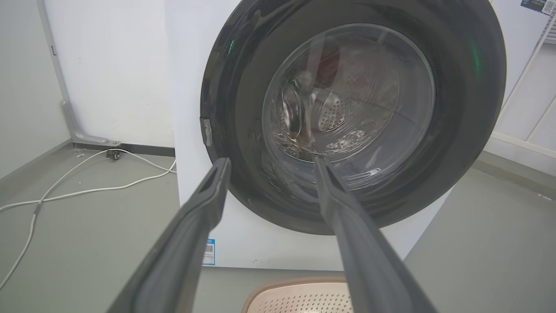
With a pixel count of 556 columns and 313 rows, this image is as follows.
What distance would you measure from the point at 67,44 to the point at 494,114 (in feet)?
4.47

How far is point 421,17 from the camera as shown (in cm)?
29.5

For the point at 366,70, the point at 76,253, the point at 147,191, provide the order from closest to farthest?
the point at 366,70
the point at 76,253
the point at 147,191

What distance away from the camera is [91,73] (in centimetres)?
89.6

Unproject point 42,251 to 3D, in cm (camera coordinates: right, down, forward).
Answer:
(-70.6, 30.6, 59.7)

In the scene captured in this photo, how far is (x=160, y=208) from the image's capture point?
80.8cm

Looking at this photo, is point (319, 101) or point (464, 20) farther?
point (319, 101)

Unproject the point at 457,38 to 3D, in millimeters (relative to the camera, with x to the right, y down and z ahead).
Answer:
(265, -164, 302)

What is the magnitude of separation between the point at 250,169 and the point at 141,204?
0.65m

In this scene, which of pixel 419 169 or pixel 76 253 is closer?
pixel 419 169

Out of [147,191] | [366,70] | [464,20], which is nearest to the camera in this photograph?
[464,20]

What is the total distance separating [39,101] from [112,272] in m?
0.79

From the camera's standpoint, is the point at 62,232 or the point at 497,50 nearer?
the point at 497,50

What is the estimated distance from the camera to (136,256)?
624 millimetres

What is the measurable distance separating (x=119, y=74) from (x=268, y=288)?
3.341 feet

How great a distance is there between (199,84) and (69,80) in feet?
3.25

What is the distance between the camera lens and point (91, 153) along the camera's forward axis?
41.83 inches

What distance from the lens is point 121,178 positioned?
0.93 metres

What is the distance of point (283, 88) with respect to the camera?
1.284 feet

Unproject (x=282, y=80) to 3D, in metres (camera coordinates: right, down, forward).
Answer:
(0.009, -0.121, 0.377)

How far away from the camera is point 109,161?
1.03m

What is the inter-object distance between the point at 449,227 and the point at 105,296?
1220mm

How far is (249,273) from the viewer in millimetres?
619
